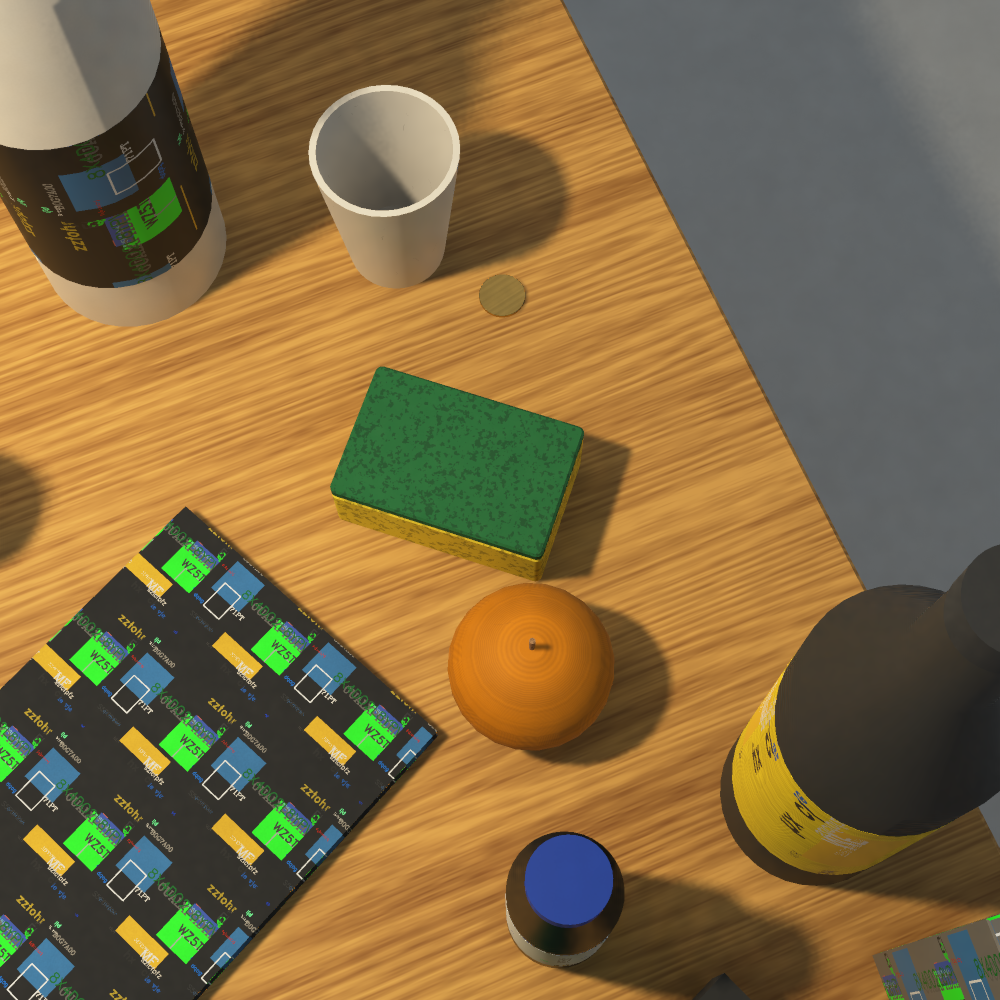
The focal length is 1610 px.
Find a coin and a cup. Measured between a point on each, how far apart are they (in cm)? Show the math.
Coin: pixel (502, 295), depth ≈ 76.3 cm
Cup: pixel (385, 172), depth ≈ 75.5 cm
Difference across the image ≈ 7.9 cm
Depth difference = 76.3 - 75.5 = 0.8 cm
Straight-line distance = √(difference across the image² + depth difference²) = √(7.9² + 0.8²) = 7.9 cm
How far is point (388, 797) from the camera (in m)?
0.687
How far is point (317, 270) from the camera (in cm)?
77.1
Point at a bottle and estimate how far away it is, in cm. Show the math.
Position in the image: (873, 731)
Edges: (824, 616), (942, 826)
Span in pixels = √((942 - 824)² + (826 - 616)²) = 241 px
Physical span ≈ 7.4 cm
Depth = focal length × physical span / span in pixels = 1610 × 7.4 / 241 = 49.4 cm
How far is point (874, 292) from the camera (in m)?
1.555
